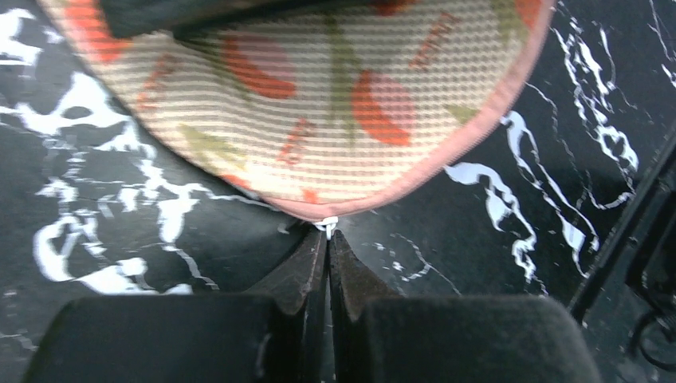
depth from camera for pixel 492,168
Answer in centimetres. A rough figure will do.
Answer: 19 cm.
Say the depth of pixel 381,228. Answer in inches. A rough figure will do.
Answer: 6 in.
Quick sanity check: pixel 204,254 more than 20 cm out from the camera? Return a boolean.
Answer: False
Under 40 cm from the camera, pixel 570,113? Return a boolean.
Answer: True
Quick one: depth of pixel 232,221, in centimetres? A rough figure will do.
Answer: 14 cm.
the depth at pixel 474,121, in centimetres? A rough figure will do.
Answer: 12 cm.
